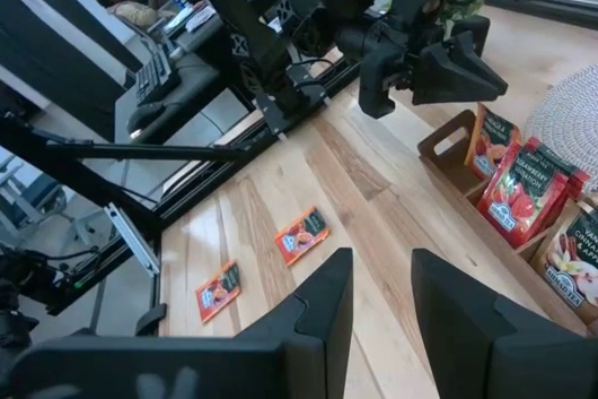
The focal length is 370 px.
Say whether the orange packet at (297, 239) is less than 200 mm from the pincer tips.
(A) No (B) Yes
(A) No
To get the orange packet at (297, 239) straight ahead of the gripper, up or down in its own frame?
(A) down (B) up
(A) down
